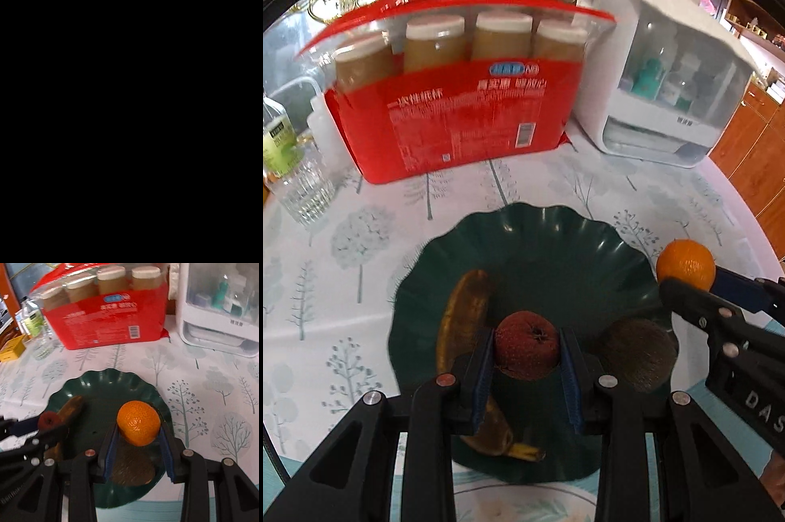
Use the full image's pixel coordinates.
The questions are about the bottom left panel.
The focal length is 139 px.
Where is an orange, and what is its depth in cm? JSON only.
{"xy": [138, 422], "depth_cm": 10.6}
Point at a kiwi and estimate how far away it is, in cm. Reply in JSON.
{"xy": [132, 470], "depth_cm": 13.8}
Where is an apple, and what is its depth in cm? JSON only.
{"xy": [48, 419], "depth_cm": 13.0}
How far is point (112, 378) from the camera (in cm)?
25.4
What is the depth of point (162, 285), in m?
0.215
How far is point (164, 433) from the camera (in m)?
0.100
